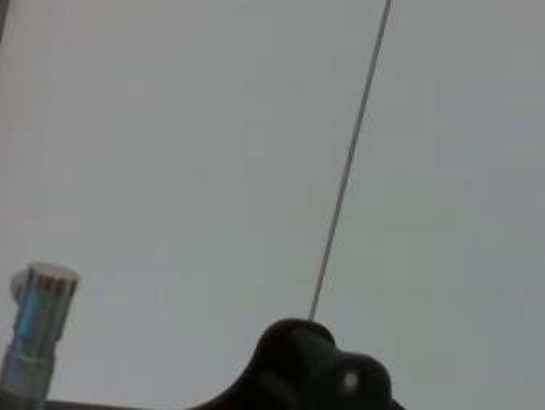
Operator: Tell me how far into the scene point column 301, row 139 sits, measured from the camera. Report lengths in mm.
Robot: 612 millimeters.
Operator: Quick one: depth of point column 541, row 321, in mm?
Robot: 487 millimeters.
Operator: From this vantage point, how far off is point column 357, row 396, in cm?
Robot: 15.0 centimeters.
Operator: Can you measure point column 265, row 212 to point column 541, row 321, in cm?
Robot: 20.4 centimeters.
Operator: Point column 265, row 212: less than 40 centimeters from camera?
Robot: No.
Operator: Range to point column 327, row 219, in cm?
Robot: 59.0 centimeters.
